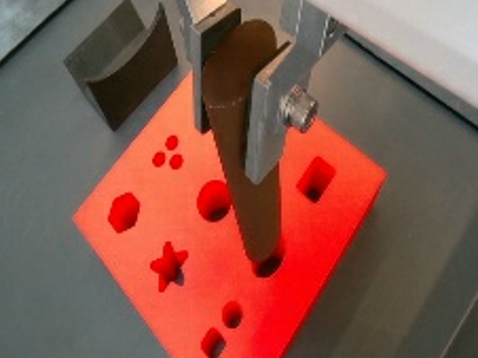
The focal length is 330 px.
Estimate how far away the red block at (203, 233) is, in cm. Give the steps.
True size ≈ 23.3 cm
Edge pixels: (107, 175), (313, 300)
Size in the image = √((313 − 107)² + (300 − 175)²) = 241 px
Depth = focal length × true size ÷ size in the image = 330 × 23.3 ÷ 241 = 31.9 cm
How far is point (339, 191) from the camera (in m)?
0.32
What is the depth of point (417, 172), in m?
0.36
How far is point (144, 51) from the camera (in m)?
0.42
